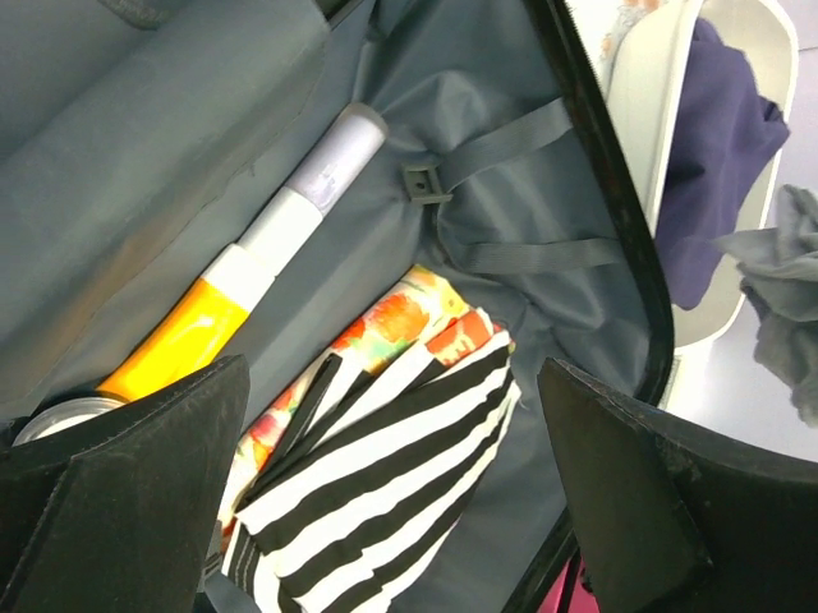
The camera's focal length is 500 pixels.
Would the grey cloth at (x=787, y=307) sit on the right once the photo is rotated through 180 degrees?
No

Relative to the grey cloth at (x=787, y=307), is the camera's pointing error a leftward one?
Yes

